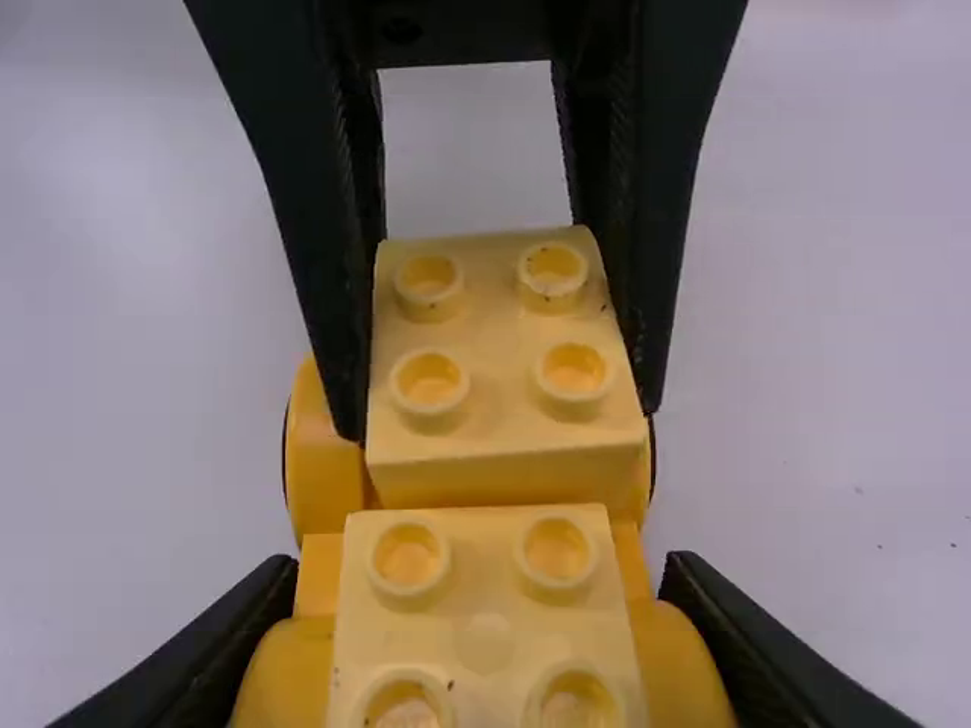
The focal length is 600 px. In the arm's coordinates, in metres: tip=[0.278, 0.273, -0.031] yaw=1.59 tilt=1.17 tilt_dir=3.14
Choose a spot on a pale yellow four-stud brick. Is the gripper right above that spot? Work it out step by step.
Pale yellow four-stud brick: at (504, 335)
Where the gripper would land: (491, 589)
Offset right in the image ≈ -0.001 m
Offset up in the image ≈ 0.017 m
Image right, in the arm's axes = (cos(yaw), sin(yaw)) = (cos(1.59), sin(1.59)) = (-0.019, 1.000)
Image up, in the arm's axes = (-sin(yaw), cos(yaw)) = (-1.000, -0.019)
Move = offset right × image right + offset up × image up = -0.001 × (-0.019, 1.000) + 0.017 × (-1.000, -0.019) = (-0.017, -0.001) m
Goal = tip + move = (0.278, 0.273) + (-0.017, -0.001) = (0.261, 0.272) m
Length of the move = √((-0.017)² + (-0.001)²) = 0.017 m
Lined up (within 0.02 m)? 0.017 < 0.02, so yes
